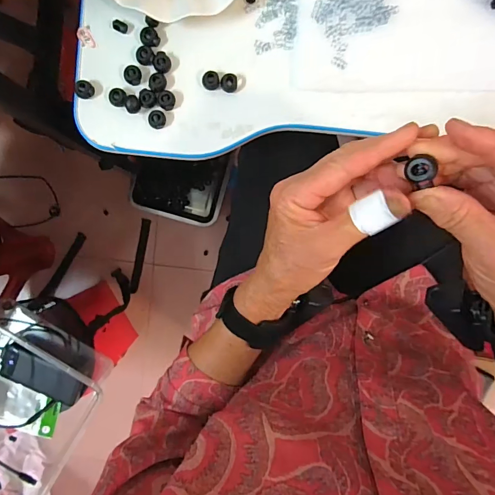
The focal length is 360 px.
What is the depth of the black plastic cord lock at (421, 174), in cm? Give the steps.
Edge pixels: (420, 153), (420, 189)
Real span: about 2.2 cm
Span in the image = 189 - 153 = 36 px
Depth = focal length * real span / span in the image = 360 * 2.2 / 36 = 22.0 cm
